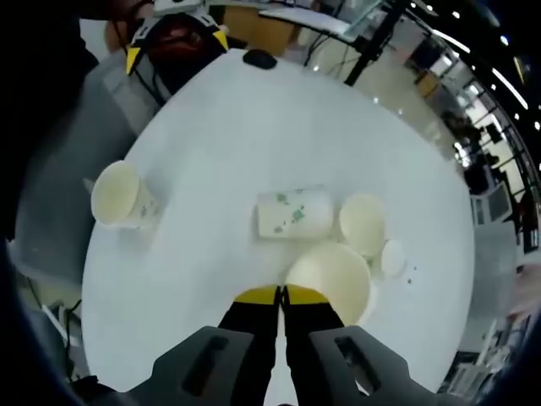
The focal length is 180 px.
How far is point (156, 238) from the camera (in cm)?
20.5
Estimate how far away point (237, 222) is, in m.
0.24
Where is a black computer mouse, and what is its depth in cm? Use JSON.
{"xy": [259, 58], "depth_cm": 35.3}
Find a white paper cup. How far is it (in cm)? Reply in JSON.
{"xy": [299, 213], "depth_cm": 19.9}
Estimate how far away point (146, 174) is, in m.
0.23
